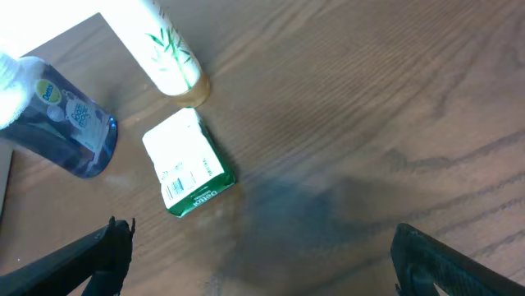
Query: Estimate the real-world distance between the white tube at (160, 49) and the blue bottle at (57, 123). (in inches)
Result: Somewhere around 4.4 inches.
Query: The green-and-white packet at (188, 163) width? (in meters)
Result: About 0.053 meters, judging by the image.
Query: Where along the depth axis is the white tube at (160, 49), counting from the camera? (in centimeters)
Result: Around 23.5 centimeters.
